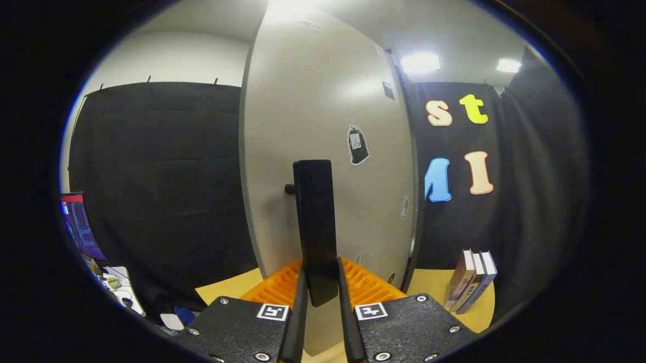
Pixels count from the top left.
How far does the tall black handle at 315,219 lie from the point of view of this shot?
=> 4.7 inches
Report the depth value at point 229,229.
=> 41.4 inches
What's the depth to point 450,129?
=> 34.2 inches
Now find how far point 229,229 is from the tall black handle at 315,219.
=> 46.0 inches
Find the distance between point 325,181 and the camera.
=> 4.9 inches
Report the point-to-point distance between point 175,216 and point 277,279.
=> 44.0 inches
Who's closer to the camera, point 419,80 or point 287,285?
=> point 287,285
